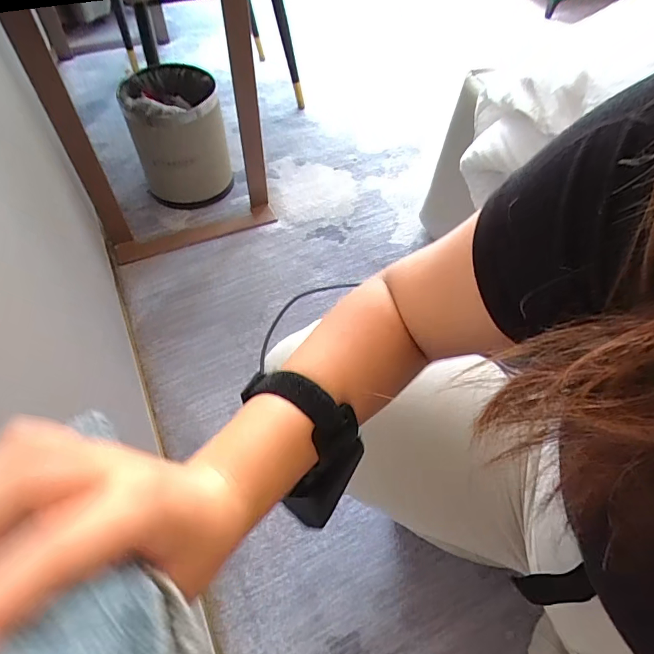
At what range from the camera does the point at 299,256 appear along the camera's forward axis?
1109 millimetres

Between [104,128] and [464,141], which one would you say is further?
[104,128]

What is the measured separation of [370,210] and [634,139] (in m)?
1.096

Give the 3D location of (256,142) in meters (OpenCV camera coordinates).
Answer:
(-0.158, -0.418, 1.009)

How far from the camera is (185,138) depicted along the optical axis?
105.7cm

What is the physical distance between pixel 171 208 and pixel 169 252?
0.614 ft

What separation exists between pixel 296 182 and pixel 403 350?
110.0 cm

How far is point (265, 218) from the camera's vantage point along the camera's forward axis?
1229mm

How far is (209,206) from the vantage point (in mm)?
1214

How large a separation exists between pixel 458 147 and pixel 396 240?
26.5cm

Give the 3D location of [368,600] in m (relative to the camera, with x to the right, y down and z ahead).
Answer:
(0.062, 0.412, 0.673)

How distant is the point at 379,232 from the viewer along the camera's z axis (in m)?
1.188

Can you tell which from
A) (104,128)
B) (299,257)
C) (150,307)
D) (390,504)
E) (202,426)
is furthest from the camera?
(104,128)

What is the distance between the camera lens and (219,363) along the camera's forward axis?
0.918 m

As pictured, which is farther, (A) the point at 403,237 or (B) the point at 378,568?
(A) the point at 403,237

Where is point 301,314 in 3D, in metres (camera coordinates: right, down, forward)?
(-0.055, -0.027, 0.981)

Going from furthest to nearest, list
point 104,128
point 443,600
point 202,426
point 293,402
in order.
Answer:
point 104,128 > point 202,426 > point 443,600 > point 293,402

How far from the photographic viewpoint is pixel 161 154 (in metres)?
1.106

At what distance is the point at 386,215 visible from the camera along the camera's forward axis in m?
1.232

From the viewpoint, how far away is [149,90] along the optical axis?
3.559 feet

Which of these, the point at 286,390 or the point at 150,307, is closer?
the point at 286,390

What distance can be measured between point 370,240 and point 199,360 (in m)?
0.542

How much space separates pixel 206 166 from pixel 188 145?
8.4cm
